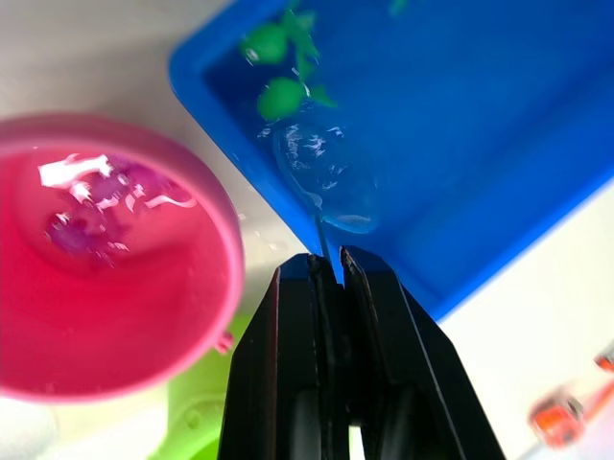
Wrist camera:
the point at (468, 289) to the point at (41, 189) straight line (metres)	0.220
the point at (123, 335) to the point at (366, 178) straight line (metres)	0.143
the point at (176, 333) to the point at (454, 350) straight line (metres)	0.126
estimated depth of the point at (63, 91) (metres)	0.155
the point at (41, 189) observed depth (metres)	0.166
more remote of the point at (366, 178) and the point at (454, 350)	point at (366, 178)
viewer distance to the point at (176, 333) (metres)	0.158
